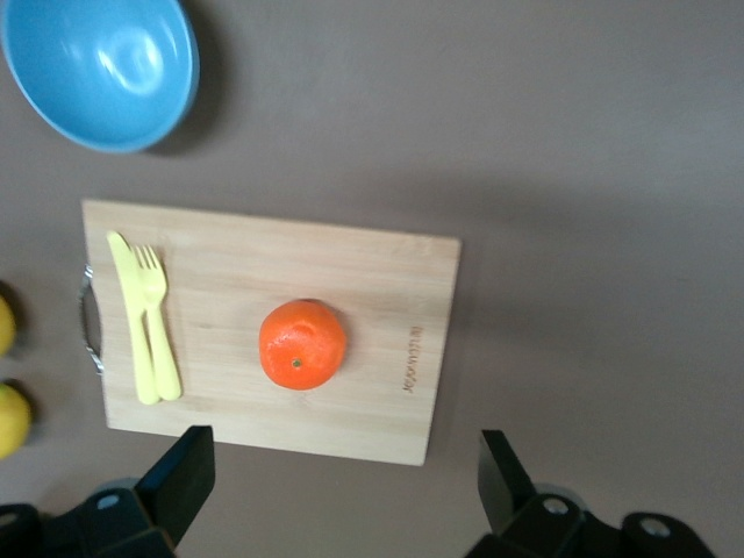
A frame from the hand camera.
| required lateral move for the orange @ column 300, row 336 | left |
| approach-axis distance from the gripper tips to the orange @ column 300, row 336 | 8in |
